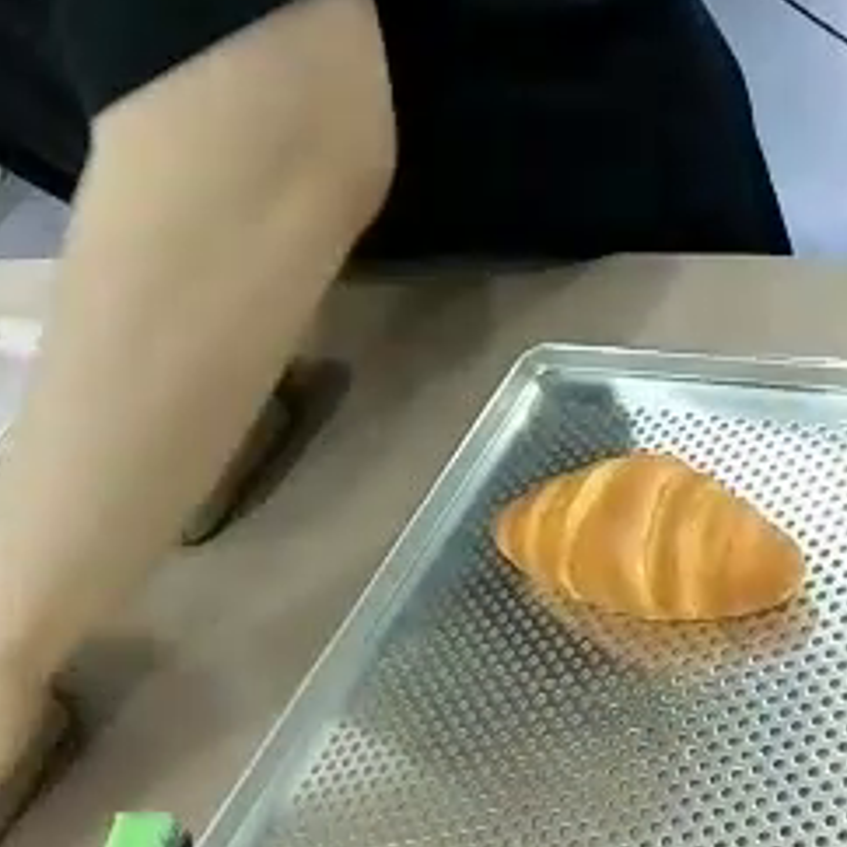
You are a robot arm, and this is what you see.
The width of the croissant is 65 mm.
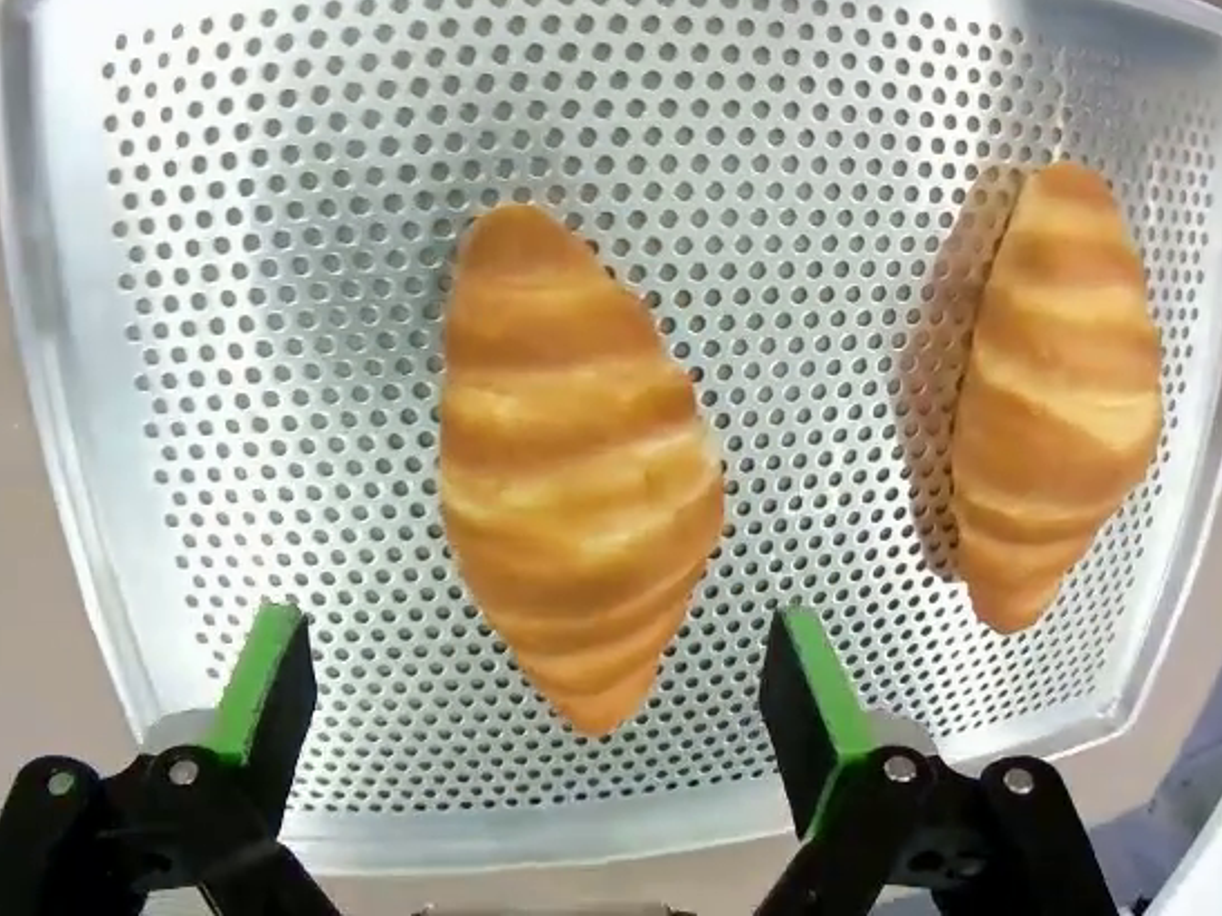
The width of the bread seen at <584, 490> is 64 mm.
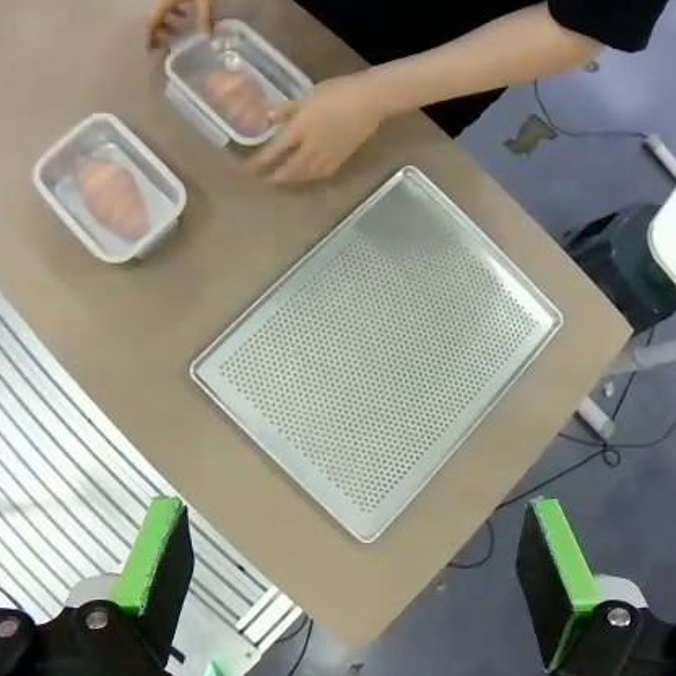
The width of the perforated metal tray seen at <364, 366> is 404 mm.
